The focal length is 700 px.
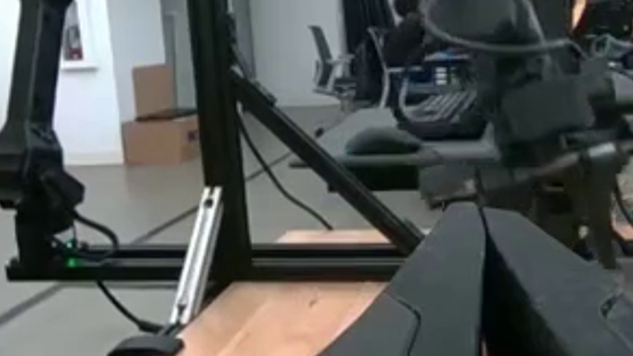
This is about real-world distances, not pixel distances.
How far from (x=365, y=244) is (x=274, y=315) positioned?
0.17m

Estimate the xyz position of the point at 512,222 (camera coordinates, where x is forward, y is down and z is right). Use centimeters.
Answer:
(9.4, 0.6, 2.7)

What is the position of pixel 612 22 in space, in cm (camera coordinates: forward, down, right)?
(138.7, -32.3, 62.2)

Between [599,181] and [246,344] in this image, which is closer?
[599,181]

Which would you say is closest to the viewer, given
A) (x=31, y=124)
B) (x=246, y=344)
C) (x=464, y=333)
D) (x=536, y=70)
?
(x=464, y=333)

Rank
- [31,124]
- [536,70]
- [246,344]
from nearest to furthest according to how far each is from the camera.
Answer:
1. [536,70]
2. [246,344]
3. [31,124]

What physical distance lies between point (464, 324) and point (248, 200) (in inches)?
31.29

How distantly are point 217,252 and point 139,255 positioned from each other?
0.449 ft

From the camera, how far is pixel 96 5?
557.2 centimetres

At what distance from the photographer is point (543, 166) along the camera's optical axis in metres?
0.44

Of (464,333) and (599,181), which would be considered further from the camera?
(599,181)

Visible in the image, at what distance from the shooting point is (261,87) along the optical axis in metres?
0.79

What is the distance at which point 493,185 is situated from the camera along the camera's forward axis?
0.46 meters

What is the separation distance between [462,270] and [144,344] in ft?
2.07

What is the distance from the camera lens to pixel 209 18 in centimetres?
77.0

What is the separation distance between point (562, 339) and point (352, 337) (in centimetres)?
1.9

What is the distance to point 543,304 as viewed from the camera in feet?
0.23

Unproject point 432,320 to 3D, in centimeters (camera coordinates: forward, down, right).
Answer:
(6.9, 1.4, 1.2)

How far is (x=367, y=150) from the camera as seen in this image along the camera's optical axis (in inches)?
45.52

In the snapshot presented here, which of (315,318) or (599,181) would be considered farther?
(315,318)

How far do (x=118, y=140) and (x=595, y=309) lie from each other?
589.7 centimetres

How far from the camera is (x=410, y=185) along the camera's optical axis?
1.08 meters

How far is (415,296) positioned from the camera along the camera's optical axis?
7.4 cm
